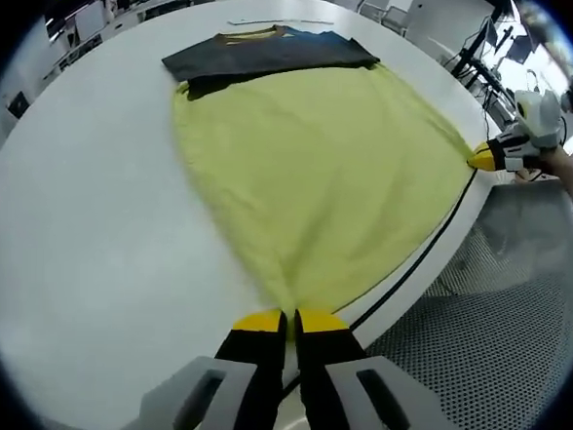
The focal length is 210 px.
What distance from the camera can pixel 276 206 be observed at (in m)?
0.14

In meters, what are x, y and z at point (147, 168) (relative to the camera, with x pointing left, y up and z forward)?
(0.119, 0.041, 0.145)

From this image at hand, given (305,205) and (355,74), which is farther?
(355,74)

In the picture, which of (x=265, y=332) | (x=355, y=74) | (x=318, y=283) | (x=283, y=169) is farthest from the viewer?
(x=355, y=74)

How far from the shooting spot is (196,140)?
15.6 cm

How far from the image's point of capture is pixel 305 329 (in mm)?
89

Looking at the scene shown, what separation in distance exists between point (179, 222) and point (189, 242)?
1.7 cm

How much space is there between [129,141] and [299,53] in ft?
0.87

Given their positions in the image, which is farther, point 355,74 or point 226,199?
point 355,74

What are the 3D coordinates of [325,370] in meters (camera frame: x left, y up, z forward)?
(-0.014, -0.053, 0.056)

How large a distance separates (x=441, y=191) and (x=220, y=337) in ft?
0.81

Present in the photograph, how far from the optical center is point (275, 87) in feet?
0.66

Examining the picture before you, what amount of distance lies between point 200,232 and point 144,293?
0.06m

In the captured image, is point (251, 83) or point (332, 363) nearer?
point (332, 363)

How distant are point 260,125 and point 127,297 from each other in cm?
17.8

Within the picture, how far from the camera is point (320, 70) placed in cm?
23.1

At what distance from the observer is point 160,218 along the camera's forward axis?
0.13 m

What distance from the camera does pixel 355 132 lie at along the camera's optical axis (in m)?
0.19

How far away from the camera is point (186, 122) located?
16.1 cm

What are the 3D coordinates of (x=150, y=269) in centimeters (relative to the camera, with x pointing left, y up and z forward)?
(9.4, -3.7, 11.7)

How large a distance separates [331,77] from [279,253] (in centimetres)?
23.8

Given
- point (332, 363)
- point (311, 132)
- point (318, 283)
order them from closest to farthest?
point (332, 363) < point (318, 283) < point (311, 132)

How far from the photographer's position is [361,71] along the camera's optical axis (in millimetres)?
251
